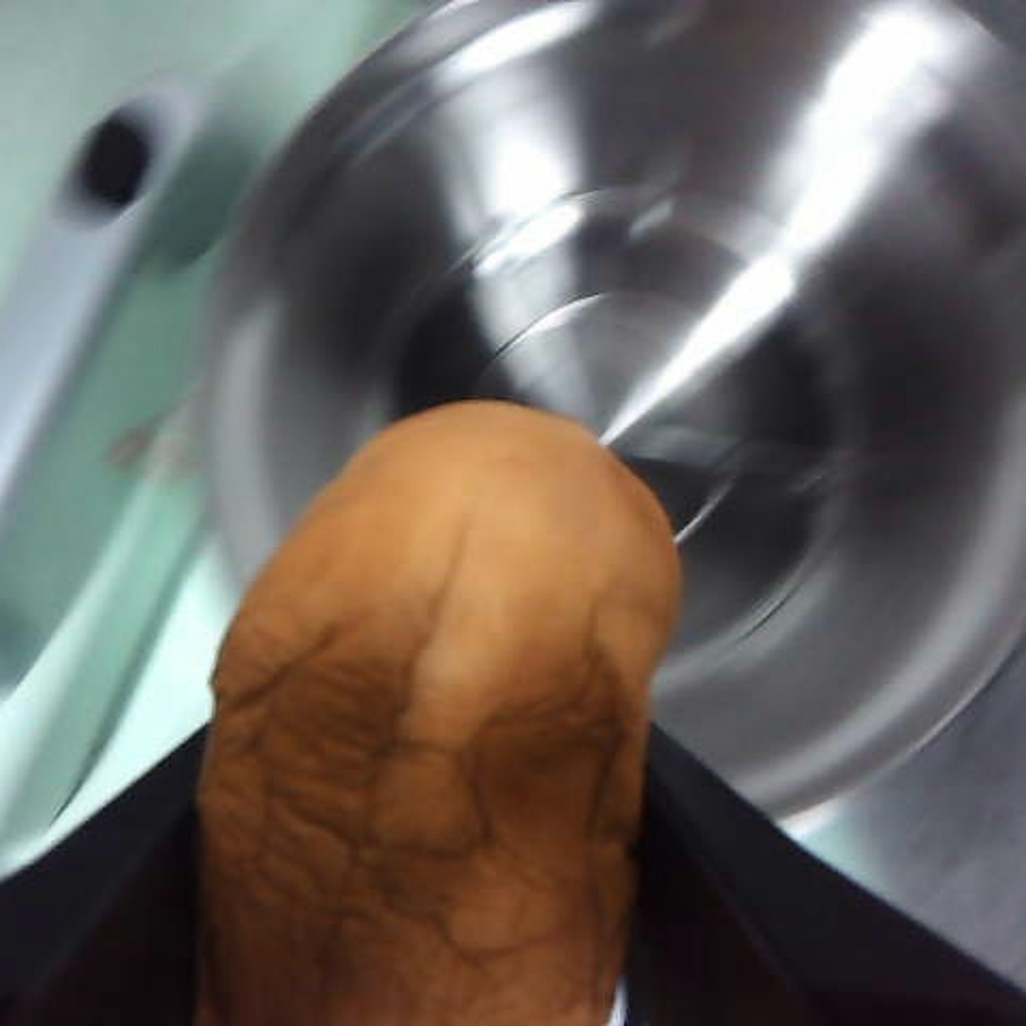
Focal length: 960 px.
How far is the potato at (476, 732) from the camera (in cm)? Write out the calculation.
Physical span ≈ 4.1 cm
Endpoints: (215, 693), (644, 758)
Span in the image = √((644 − 215)² + (758 − 693)²) = 434 px
Depth = focal length × physical span / span in the image = 960 × 4.1 / 434 = 9.1 cm
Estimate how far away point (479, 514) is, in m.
0.092
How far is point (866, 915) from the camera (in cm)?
7.6
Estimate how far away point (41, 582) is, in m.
0.227
